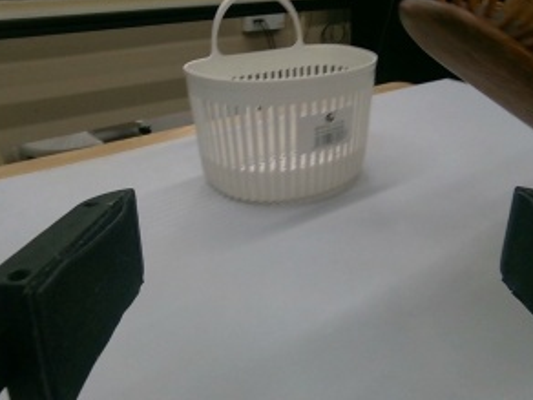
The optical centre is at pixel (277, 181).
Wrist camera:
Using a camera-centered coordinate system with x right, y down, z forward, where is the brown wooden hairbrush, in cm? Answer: (9.0, -5.1, 14.2)
